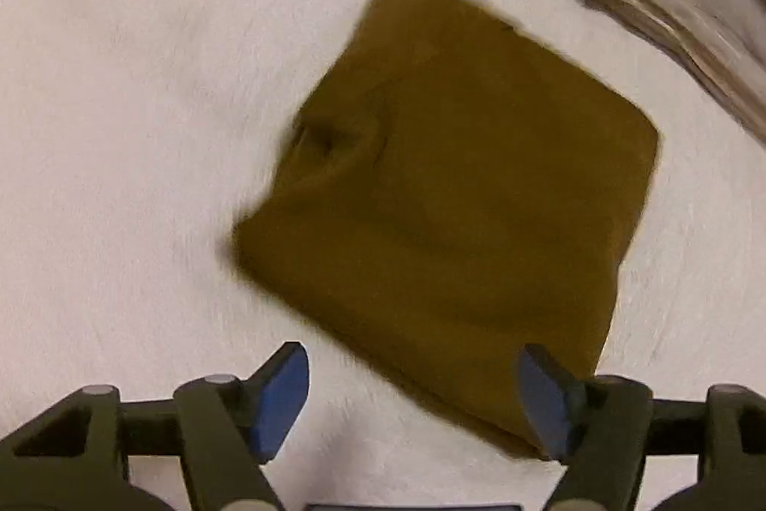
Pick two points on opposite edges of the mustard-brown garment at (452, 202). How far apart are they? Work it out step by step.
Real size ≈ 20.7 cm
Opposite edges: (300, 109), (614, 302)
Size in pixels = sqrt((614 - 300)^2 + (302 - 109)^2) = 369 px
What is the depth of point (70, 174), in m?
0.233
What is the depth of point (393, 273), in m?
0.271
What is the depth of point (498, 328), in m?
0.279
